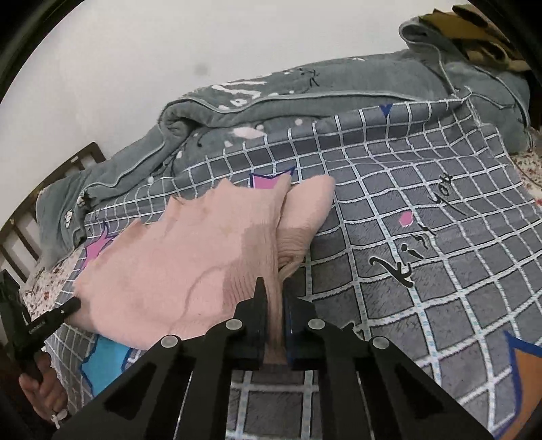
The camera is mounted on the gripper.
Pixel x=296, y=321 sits 3.2in from the camera.
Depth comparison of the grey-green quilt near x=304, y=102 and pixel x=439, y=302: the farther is the grey-green quilt near x=304, y=102.
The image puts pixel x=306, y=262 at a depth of 7.7in.
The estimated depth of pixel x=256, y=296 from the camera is 3.8in.
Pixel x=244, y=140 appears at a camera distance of 14.4in.
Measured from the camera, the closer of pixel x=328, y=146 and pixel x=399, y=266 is pixel x=399, y=266.
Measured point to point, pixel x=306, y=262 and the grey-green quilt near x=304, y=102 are 11.8in apart.
